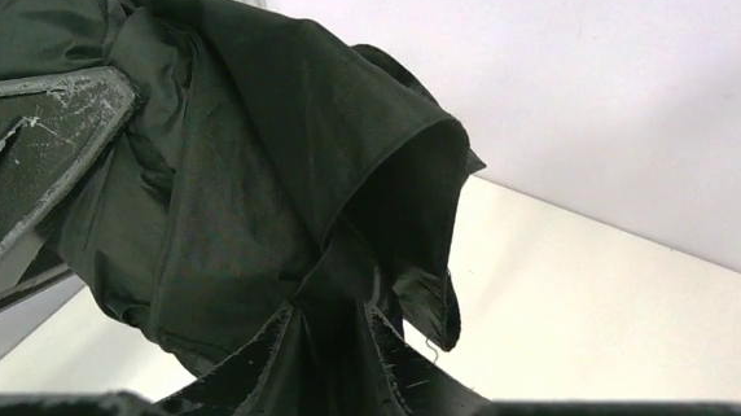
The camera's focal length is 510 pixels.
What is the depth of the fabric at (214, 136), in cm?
14.4
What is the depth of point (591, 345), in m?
0.599
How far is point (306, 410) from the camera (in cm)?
13.1
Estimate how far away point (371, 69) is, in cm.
12.8
